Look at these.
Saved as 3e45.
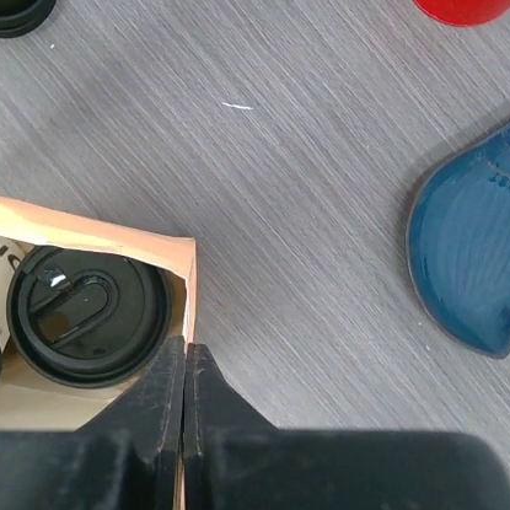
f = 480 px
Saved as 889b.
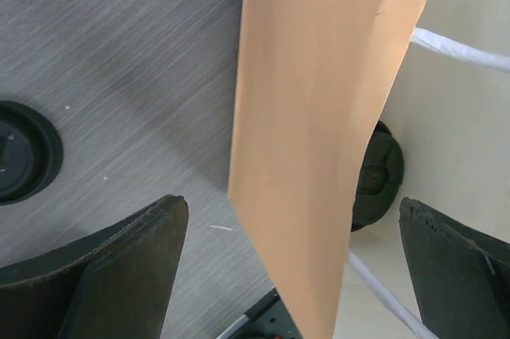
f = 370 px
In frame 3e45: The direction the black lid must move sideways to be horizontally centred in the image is right.
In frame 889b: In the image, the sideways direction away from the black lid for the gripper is right.
